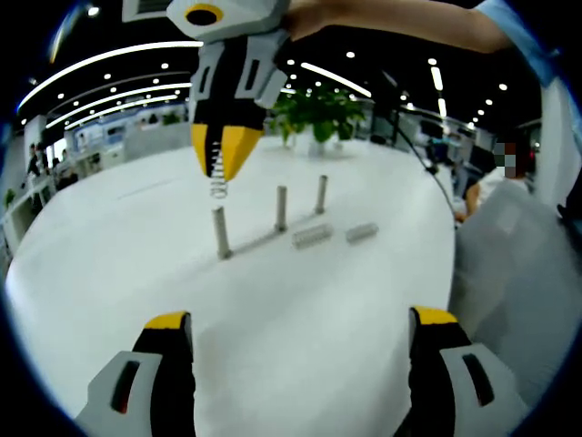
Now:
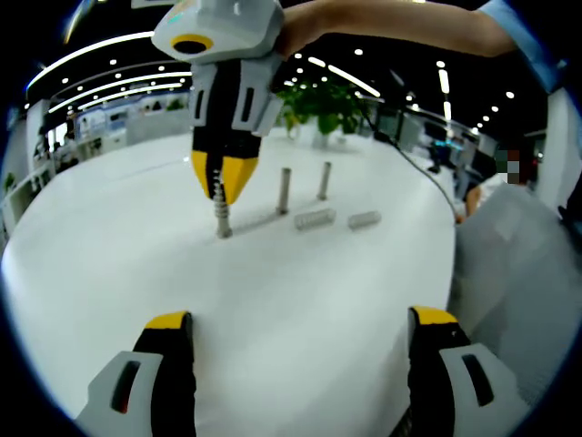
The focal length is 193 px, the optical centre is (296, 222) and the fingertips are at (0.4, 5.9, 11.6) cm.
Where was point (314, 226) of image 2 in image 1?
[312, 242]
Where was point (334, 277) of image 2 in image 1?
[332, 292]
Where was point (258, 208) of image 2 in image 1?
[257, 228]
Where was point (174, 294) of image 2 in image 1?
[174, 306]
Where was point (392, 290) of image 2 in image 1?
[391, 297]
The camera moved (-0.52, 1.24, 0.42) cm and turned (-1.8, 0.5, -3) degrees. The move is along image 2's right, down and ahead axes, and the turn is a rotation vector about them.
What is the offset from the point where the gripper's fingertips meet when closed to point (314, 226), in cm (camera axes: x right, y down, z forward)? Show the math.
In image 1: (312, 242)
Lens distortion: too large to triangulate
Depth: about 23.1 cm
Right of the camera = (x - centre x) * depth / focal length = (314 - 296) * 23.1 / 193 = 2.2 cm
Down from the camera = (y - centre y) * depth / focal length = (226 - 222) * 23.1 / 193 = 0.5 cm
From the fingertips = (right, down, depth) - fingertips = (2.2, 0.5, 23.1) - (0.4, 5.9, 11.6) = (1.8, -5.4, 11.5) cm
Between the fingers? no
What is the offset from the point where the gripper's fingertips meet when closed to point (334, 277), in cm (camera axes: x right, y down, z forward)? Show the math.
In image 1: (332, 292)
Lens distortion: too large to triangulate
Depth: about 16.5 cm
Right of the camera: about 3.4 cm
Down from the camera: about 4.8 cm
From the fingertips = (right, down, depth) - fingertips = (3.4, 4.8, 16.5) - (0.4, 5.9, 11.6) = (3.0, -1.1, 4.9) cm
Between the fingers? no
